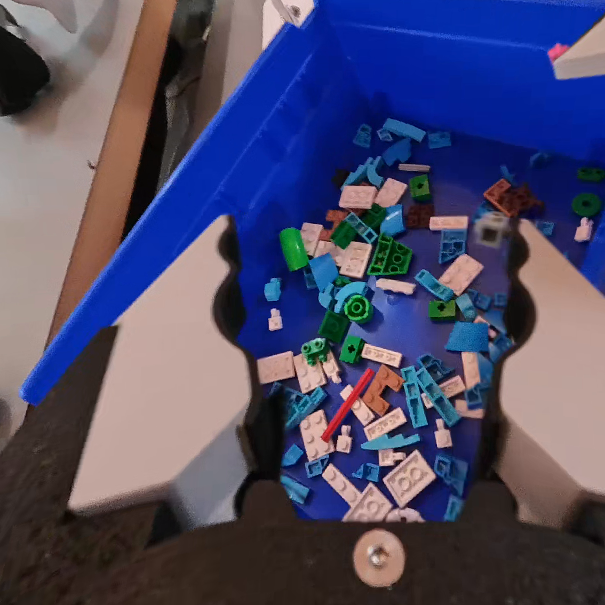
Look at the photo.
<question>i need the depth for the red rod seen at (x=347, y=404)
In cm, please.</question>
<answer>I'd estimate 25.2 cm.</answer>
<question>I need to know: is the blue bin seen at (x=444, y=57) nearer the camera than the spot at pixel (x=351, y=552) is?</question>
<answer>no</answer>
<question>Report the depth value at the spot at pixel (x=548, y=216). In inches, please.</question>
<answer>Estimated at 9.3 in.</answer>
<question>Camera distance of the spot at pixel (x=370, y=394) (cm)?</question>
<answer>About 24.9 cm.</answer>
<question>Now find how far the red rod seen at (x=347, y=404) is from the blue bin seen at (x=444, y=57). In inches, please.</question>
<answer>Around 8.4 in, point to point.</answer>
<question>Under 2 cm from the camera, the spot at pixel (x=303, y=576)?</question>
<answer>no</answer>
